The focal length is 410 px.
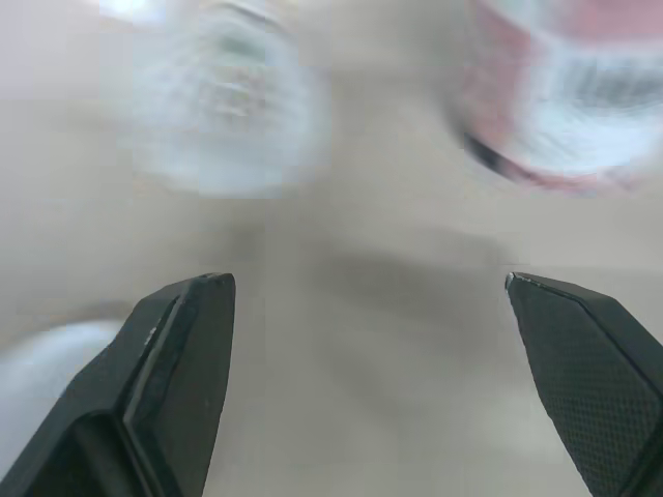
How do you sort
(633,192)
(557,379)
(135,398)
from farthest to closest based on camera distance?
(633,192) > (557,379) > (135,398)

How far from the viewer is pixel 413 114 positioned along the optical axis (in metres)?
0.146

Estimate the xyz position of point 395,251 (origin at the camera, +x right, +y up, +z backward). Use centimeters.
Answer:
(1.8, 0.0, -12.2)

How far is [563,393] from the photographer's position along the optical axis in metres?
0.078

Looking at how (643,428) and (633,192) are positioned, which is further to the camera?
(633,192)

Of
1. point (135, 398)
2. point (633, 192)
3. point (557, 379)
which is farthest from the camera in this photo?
point (633, 192)

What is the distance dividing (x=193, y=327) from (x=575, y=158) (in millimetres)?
121

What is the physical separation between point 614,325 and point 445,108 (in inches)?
3.91

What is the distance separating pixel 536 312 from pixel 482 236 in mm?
37

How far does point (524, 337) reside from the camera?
0.093 meters

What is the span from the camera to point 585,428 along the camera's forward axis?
7.1 centimetres

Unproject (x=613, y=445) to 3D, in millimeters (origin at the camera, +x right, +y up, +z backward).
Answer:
(45, -31, -64)

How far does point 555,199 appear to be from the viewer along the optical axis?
123mm

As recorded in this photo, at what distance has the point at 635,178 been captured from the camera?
0.387ft

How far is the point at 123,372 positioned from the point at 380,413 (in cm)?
5.2

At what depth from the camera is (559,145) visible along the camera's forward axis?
0.416ft

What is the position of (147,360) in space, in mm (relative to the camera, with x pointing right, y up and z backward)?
(-28, -17, -60)

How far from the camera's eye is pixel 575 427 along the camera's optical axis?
0.075m

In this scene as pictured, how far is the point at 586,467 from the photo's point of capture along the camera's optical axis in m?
0.071

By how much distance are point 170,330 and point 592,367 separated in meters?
0.072

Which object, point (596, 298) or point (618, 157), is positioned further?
point (618, 157)

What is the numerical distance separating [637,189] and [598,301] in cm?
6.6
